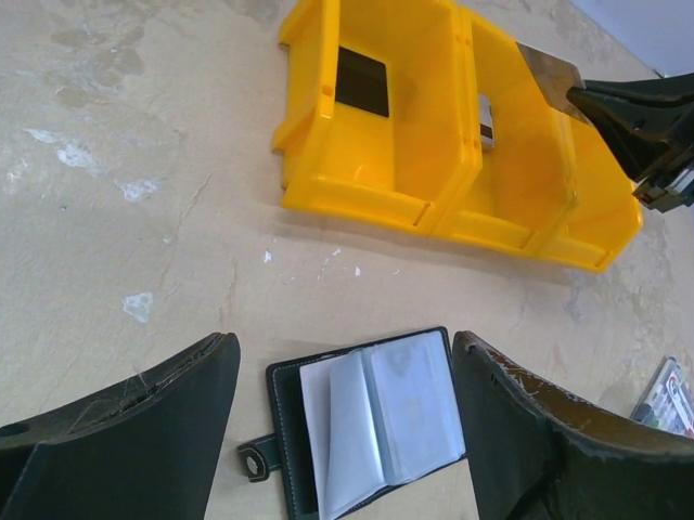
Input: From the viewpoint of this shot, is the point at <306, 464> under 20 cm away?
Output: no
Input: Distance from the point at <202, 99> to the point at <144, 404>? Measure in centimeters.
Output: 27.0 cm
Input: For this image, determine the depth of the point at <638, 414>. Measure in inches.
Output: 19.5 in
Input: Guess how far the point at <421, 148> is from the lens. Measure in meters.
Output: 0.361 m
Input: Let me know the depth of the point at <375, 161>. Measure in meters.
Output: 0.380 m
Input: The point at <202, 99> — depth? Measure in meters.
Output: 0.314 m
